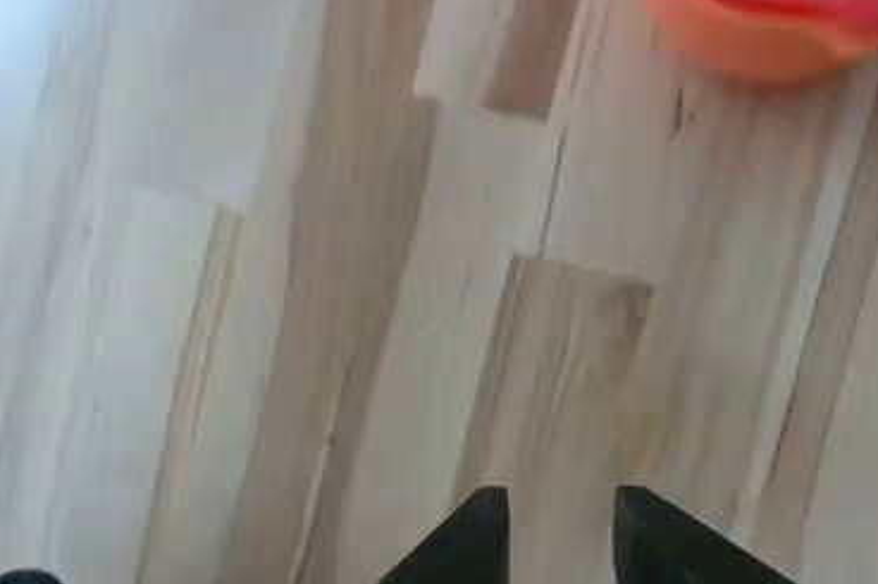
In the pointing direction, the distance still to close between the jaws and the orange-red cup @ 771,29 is 3.7 in.
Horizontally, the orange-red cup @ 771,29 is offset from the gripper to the right.
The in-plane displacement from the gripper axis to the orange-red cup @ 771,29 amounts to 2.0 in to the right and 2.9 in up.
